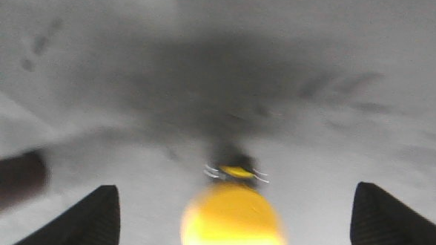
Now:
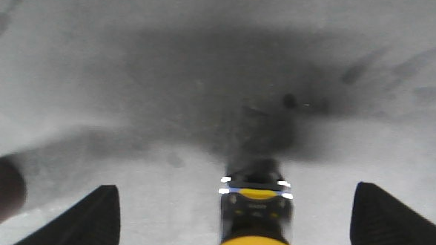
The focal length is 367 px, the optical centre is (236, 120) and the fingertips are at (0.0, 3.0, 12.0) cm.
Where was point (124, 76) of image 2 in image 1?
[135, 85]
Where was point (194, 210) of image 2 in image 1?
[186, 197]
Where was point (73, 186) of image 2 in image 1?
[89, 176]
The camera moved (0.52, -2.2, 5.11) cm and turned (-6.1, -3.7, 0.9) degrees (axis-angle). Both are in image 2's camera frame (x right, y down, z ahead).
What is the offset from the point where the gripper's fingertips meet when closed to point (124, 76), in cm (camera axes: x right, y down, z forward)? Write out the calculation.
Match in image 1: (135, 85)
Lens distortion: small
With the camera's turn undone = (135, 85) rotated by (6.1, 3.7, -0.9) degrees = (158, 47)
Parallax in x = 158 − 124 = 34 px
Pixels from centre = 158 − 236 = -78 px
Depth = (focal length × move right − pixels from centre × move ahead) ÷ parallax = (367 × 0.52 − (-78) × 5.11) ÷ 34 = (190.84 − (-398.58)) ÷ 34 = 589.42 ÷ 34 = 17.3 cm
Right of the camera = (x − centre x) × depth ÷ focal length = (124 − 236) × 17.3 ÷ 367 = -5.3 cm
Down from the camera = (y − centre y) × depth ÷ focal length = (76 − 120) × 17.3 ÷ 367 = -2.1 cm
From the fingertips = (right, down, depth) − fingertips = (-5.3, -2.1, 17.3) − (0.0, 3.0, 12.0) = (-5.3, -5.1, 5.3) cm
Would the fingertips close on that exact spot? no
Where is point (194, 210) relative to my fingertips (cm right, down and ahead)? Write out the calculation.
Match in image 1: (186, 197)
Lens distortion: small
With the camera's turn undone = (186, 197) rotated by (6.1, 3.7, -0.9) degrees = (211, 157)
Parallax in y = 157 − 210 = -53 px
Pixels from centre = 157 − 120 = 37 px
Depth = (focal length × move down − pixels from centre × move ahead) ÷ parallax = (367 × (-2.2) − 37 × 5.11) ÷ (-53) = (-807.4 − 189.07) ÷ (-53) = -996.47 ÷ (-53) = 18.8 cm
Right of the camera = (x − centre x) × depth ÷ focal length = (194 − 236) × 18.8 ÷ 367 = -2.2 cm
Down from the camera = (y − centre y) × depth ÷ focal length = (210 − 120) × 18.8 ÷ 367 = 4.6 cm
From the fingertips = (right, down, depth) − fingertips = (-2.2, 4.6, 18.8) − (0.0, 3.0, 12.0) = (-2.2, 1.6, 6.8) cm
Would the fingertips close on that exact spot? no
